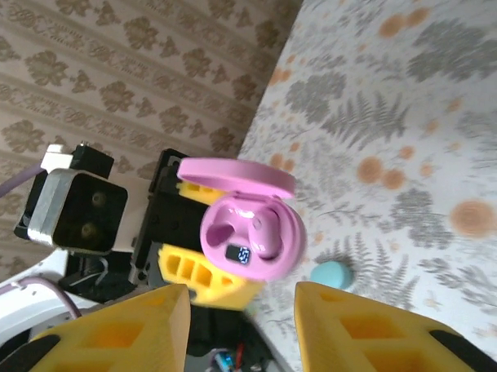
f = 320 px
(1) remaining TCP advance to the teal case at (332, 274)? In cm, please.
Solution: 27.0
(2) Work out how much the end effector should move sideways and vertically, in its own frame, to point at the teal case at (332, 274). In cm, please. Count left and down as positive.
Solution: (-13.2, 23.8)
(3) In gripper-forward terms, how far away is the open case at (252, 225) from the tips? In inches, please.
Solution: 2.1
